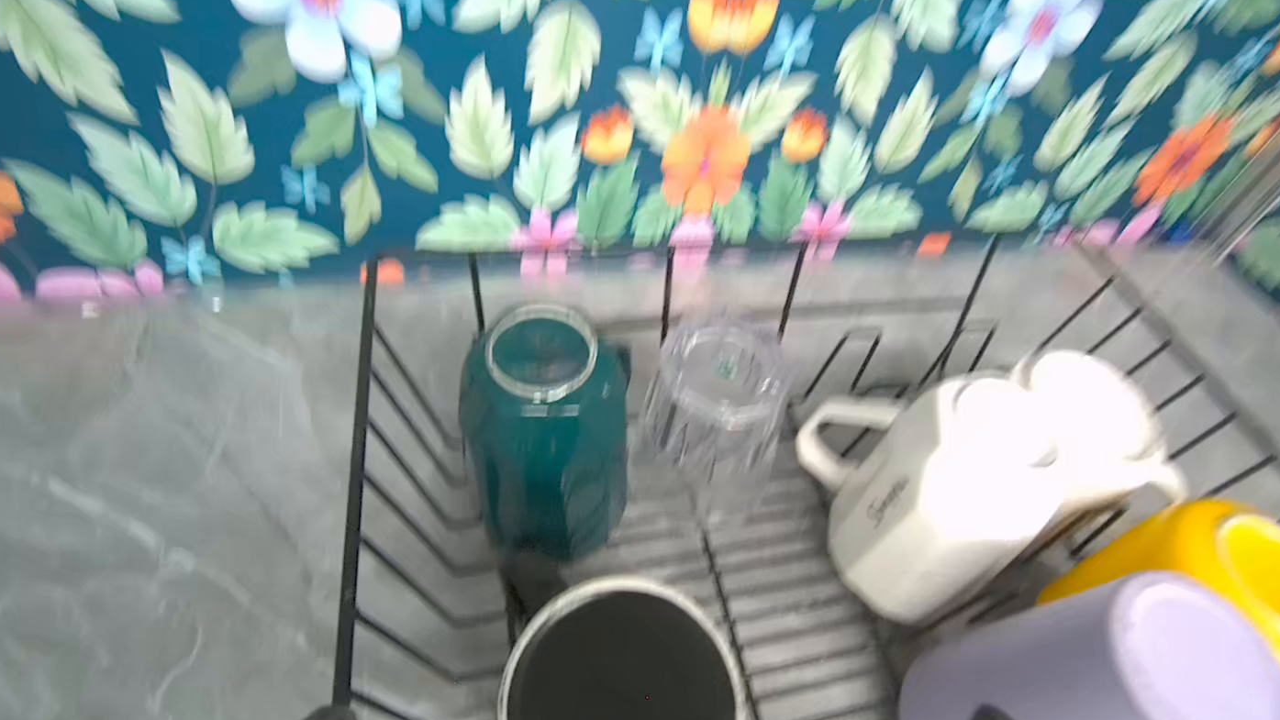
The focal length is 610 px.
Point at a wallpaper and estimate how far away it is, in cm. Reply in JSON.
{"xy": [185, 58], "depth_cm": 35.6}
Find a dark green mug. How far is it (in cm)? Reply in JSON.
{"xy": [546, 382], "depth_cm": 25.1}
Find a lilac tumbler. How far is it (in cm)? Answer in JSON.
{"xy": [1133, 673], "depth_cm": 18.9}
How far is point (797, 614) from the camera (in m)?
0.351
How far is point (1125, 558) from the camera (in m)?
0.285
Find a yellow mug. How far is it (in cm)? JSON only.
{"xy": [1213, 539], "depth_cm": 26.0}
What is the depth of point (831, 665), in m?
0.337
